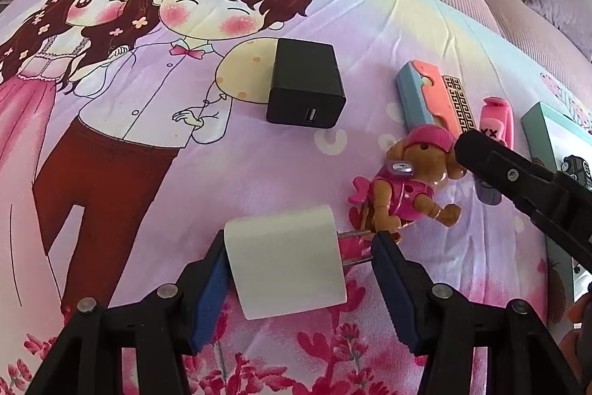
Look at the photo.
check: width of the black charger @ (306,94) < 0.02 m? no
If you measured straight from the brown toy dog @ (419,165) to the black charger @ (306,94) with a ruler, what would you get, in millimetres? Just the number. 73
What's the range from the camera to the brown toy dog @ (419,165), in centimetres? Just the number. 14.6
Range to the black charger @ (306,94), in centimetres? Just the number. 15.1
